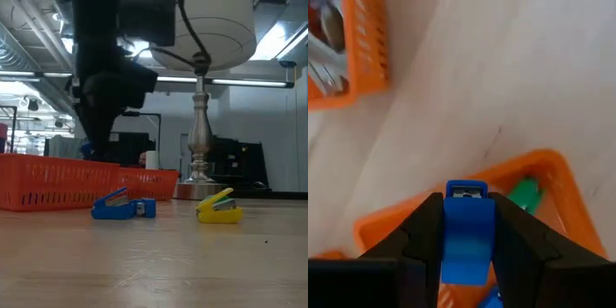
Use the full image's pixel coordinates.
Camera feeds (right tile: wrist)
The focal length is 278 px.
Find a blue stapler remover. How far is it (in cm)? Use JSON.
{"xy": [466, 231], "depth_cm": 8.5}
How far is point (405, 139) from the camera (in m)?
0.194
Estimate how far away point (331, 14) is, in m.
0.164
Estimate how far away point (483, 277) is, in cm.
9.0
